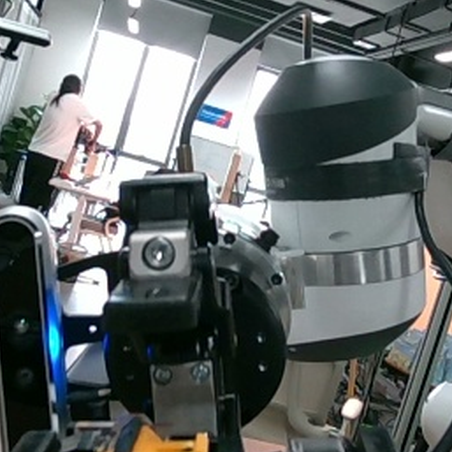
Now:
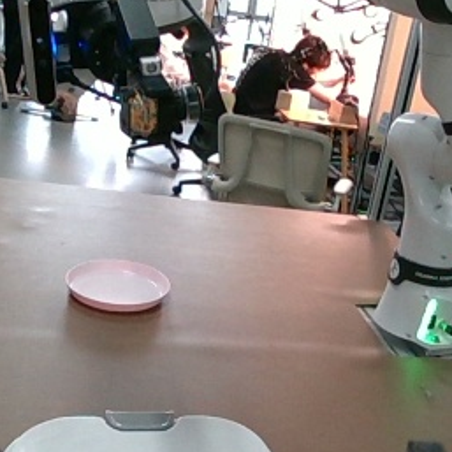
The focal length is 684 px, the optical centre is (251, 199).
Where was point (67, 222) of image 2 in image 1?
hidden
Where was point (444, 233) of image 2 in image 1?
out of view
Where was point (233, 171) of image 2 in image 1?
hidden
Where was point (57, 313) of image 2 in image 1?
out of view
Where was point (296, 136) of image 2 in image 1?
hidden
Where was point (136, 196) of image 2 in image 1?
hidden
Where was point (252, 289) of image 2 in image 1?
out of view
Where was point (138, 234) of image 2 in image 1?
out of view
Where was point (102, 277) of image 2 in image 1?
out of view
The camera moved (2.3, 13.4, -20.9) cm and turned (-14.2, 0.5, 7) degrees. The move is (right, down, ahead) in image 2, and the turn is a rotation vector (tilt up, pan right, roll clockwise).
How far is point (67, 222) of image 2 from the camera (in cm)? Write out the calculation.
Match in image 1: hidden, so can't triangulate
Depth ≈ 153.2 cm
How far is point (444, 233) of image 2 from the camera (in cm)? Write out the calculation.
Match in image 1: out of view, so can't triangulate
Depth ≈ 118.0 cm
